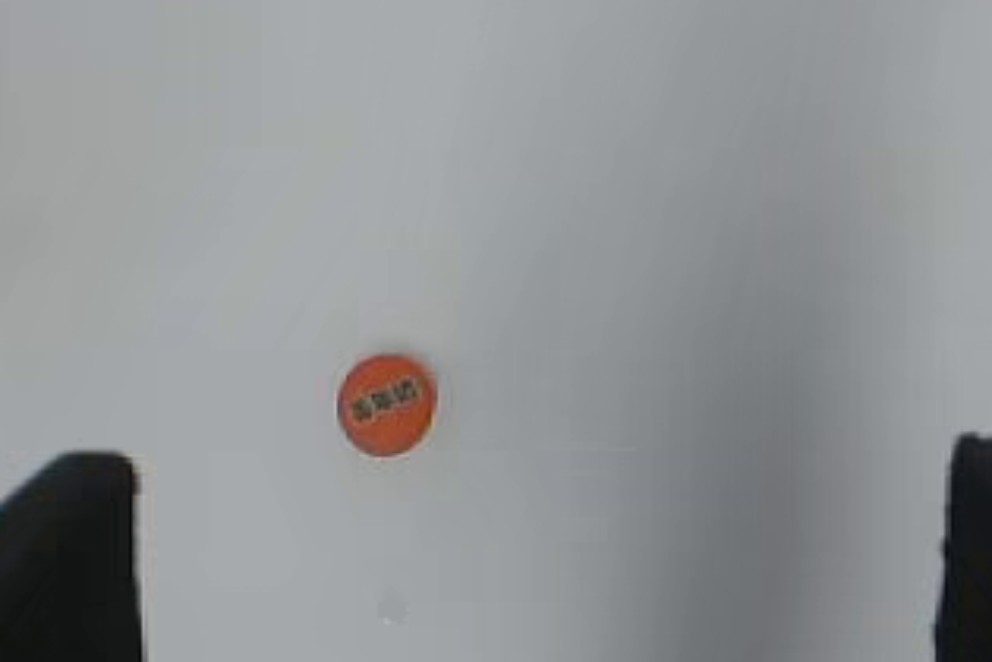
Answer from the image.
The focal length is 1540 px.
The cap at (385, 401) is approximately 3 cm in width.
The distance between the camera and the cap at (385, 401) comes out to 46 cm.
